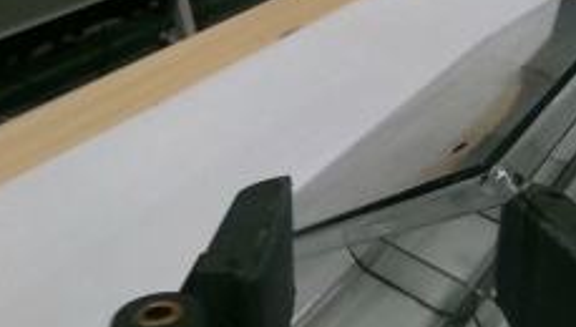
depth gap the point at <101, 6> vs the point at <210, 84>: 172.0cm
depth gap the point at <18, 6> vs the point at <91, 134>: 116.0cm
the point at <325, 96> distance to camera: 34.1cm
lens-to-point at <285, 94> distance: 34.9cm
the point at <448, 51> z distance from camera: 36.9cm
